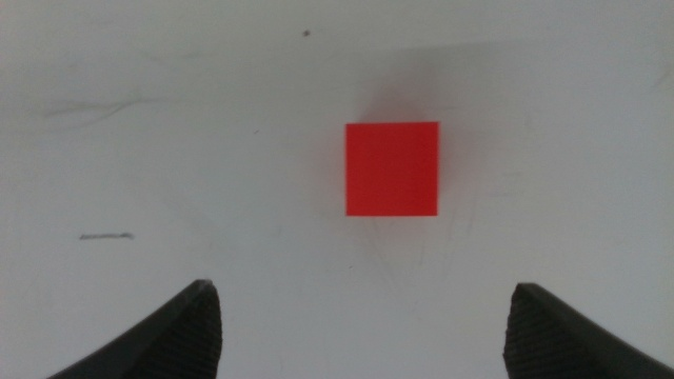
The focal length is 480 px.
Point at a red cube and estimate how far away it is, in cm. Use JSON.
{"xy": [392, 170], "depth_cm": 25.1}
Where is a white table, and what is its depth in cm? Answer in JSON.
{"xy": [159, 158], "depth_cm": 31.6}
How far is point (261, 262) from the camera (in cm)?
31.6
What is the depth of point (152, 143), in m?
0.315
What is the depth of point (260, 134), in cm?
30.8
